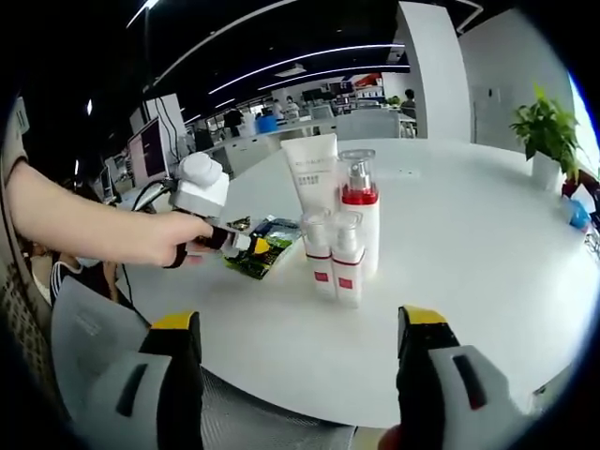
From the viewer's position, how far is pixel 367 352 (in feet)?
0.538

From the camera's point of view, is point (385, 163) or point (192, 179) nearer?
point (192, 179)

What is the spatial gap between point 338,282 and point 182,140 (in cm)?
410.6

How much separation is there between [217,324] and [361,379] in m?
0.196

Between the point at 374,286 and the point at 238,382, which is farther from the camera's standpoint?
the point at 374,286

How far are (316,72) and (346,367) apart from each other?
5999mm

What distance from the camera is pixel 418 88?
1754 millimetres

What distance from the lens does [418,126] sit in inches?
84.76

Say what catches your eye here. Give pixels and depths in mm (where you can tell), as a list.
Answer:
- red band (360, 197)
- white tube (311, 172): 203 mm
- potted plant (547, 131)

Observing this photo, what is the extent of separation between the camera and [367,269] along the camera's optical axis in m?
0.233

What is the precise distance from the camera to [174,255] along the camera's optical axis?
196 mm

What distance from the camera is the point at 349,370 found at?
15.2cm

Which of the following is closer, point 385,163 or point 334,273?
point 334,273

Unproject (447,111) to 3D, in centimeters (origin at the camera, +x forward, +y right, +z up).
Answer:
(163.7, 187.9, 142.3)

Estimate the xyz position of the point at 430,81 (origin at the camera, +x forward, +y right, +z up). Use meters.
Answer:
(1.504, 1.610, 1.741)

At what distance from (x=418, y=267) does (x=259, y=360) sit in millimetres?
240

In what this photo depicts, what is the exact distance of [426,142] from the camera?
0.791m

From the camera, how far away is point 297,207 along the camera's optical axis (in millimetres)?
464
